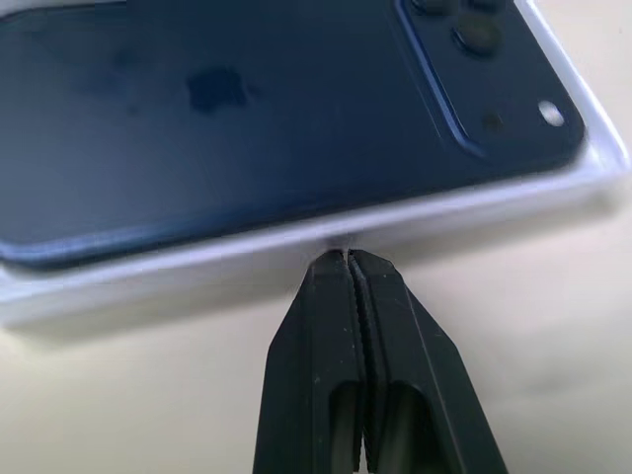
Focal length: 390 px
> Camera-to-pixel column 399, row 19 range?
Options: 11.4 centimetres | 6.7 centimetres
11.4 centimetres
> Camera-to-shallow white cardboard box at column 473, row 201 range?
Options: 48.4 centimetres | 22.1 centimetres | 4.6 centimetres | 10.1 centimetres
10.1 centimetres
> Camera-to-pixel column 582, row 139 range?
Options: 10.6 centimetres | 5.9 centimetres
10.6 centimetres
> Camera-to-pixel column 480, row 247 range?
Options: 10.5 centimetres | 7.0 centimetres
10.5 centimetres
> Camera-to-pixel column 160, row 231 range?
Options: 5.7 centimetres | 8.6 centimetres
8.6 centimetres
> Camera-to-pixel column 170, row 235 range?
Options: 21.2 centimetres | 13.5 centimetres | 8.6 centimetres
8.6 centimetres
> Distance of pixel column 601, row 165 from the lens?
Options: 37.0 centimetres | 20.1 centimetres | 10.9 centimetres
10.9 centimetres
